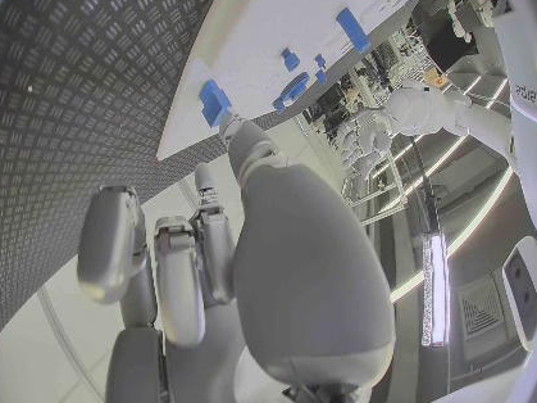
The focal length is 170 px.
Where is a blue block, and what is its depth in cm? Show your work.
Location: (214, 102)
Endpoints: (202, 111), (223, 94)
Span in pixels = sqrt((223 - 202)^2 + (111 - 94)^2) = 27 px
Real span ≈ 2.0 cm
Depth = focal length * real span / span in pixels = 170 * 2.0 / 27 = 12.6 cm
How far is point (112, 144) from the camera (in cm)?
10.1
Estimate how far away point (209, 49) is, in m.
0.09
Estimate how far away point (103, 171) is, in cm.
11.3
